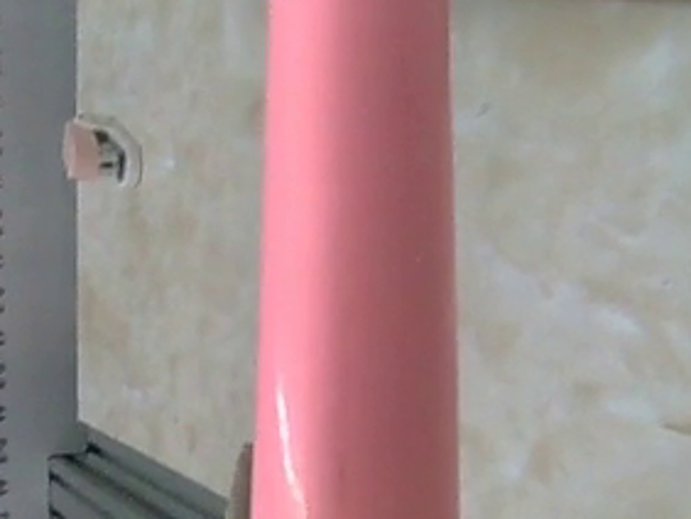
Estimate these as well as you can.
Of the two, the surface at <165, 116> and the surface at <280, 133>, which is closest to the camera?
Should be the surface at <280, 133>.
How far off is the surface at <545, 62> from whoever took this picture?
About 30.3cm.
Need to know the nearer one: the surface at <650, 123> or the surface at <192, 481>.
The nearer one is the surface at <650, 123>.
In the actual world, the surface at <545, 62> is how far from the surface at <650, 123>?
I get 4.7cm.
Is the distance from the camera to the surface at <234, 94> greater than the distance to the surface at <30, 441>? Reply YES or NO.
NO
